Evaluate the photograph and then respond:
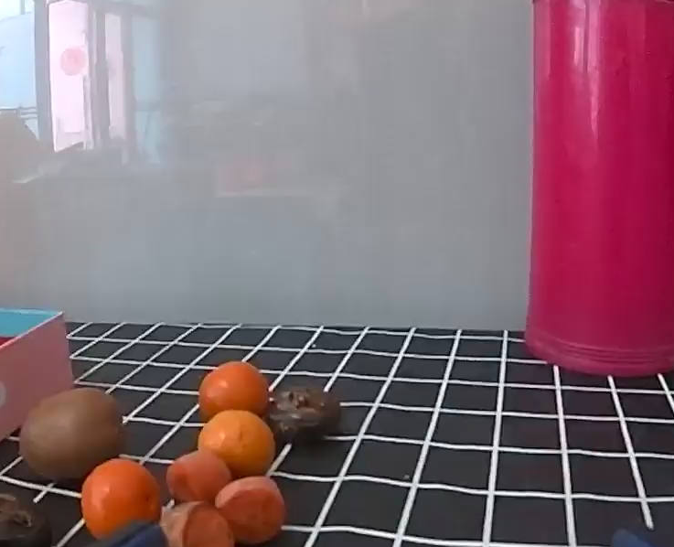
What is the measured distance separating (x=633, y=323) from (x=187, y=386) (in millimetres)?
329

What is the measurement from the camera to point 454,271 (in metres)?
0.60

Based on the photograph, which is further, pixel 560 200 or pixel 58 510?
pixel 560 200

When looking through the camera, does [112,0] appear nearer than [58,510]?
No

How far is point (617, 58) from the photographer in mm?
431

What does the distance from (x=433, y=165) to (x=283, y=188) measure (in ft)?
0.46

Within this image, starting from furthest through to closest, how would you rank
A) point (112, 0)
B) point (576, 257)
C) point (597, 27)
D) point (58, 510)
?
point (112, 0), point (576, 257), point (597, 27), point (58, 510)

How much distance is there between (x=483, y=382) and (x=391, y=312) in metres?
0.17

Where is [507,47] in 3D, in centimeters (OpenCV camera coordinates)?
(14.2, -19.9, 55.5)

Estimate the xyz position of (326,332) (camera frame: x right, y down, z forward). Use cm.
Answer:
(-0.9, 5.1, 59.2)

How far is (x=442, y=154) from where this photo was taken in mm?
587

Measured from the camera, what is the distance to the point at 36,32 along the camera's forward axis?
0.66 m

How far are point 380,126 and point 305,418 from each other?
0.30 metres

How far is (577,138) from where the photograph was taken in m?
0.46

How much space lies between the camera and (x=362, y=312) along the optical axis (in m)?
0.63

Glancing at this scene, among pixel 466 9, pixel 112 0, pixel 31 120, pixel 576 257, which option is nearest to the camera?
pixel 576 257

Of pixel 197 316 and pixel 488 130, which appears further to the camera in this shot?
pixel 197 316

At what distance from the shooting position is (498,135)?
0.57 metres

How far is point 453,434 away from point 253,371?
12.6cm

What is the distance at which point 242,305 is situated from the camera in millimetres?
660

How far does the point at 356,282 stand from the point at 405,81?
187 millimetres

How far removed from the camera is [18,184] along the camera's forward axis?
0.70 m

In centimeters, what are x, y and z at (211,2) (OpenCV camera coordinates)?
(-12.1, -26.0, 60.7)
